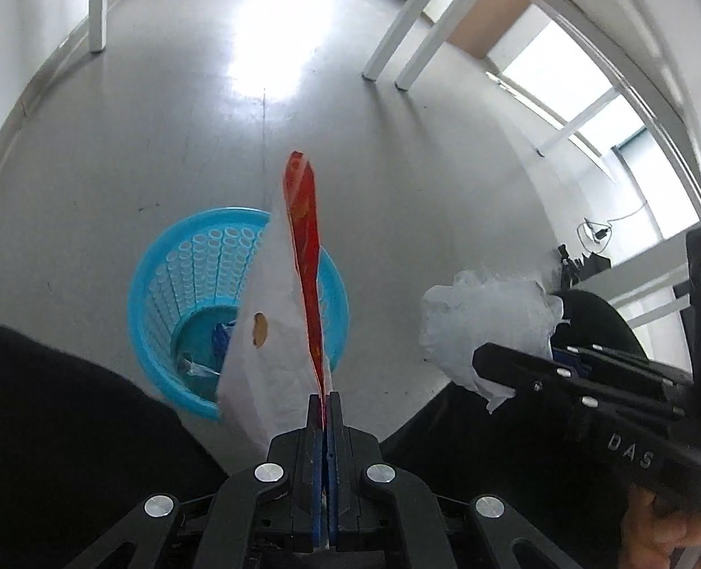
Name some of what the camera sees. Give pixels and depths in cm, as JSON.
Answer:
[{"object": "flat paper bag", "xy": [273, 310], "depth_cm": 13.4}]

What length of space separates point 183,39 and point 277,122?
568 mm

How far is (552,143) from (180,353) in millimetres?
2013

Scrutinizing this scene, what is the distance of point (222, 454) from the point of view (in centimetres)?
49.9

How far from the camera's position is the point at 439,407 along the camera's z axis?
30.6cm

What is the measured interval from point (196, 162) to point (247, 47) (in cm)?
63.5

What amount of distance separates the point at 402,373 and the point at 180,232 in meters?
0.525

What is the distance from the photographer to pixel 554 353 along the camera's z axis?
161 millimetres

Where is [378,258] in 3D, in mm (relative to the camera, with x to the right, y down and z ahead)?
(66, -62, 817)

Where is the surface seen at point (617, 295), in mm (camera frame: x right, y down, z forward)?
(443, 3, 454)

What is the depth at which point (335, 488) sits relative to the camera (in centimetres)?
7.5

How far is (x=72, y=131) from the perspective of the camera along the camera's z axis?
1.971 feet

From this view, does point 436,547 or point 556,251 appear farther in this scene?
point 556,251

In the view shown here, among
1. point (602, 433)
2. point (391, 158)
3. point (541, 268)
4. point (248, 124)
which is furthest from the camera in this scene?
point (541, 268)

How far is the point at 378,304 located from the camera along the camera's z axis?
2.502 ft

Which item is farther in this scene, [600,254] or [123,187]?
[600,254]

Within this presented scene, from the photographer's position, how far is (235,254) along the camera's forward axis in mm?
488

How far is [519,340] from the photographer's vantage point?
167 mm
